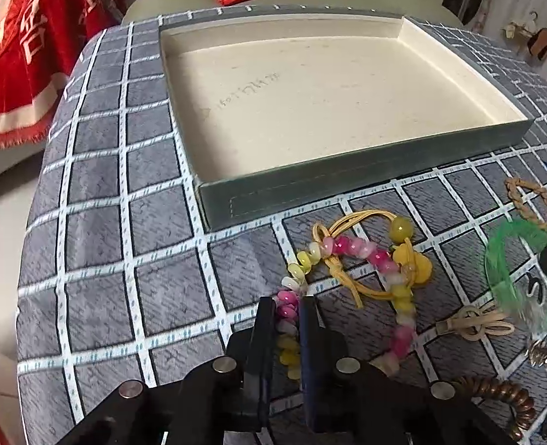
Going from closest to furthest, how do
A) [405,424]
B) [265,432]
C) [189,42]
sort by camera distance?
[405,424] → [265,432] → [189,42]

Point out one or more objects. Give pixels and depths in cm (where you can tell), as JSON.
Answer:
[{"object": "brown coil tie", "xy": [506, 394]}, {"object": "tan bow clip", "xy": [479, 325], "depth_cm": 12.5}, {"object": "empty cream-lined tray", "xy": [334, 182], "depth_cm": 15.2}]

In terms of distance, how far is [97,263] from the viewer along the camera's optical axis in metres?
0.135

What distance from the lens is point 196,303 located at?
0.427ft

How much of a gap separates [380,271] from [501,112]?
0.761 feet

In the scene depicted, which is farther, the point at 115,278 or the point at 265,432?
the point at 115,278

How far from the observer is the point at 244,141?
0.593 ft

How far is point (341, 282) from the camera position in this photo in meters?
0.135

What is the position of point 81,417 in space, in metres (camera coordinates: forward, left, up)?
(0.093, 0.085, -0.084)

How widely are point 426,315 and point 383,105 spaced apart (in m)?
0.162

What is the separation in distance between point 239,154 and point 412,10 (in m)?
0.883

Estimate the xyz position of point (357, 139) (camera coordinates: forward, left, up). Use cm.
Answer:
(18.8, -5.4, 5.4)

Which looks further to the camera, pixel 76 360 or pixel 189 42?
pixel 189 42

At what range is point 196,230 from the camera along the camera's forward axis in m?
0.150

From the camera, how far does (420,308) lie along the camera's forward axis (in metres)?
0.131

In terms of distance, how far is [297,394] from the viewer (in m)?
0.109

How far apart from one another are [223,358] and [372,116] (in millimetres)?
190

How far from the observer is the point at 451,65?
0.260m
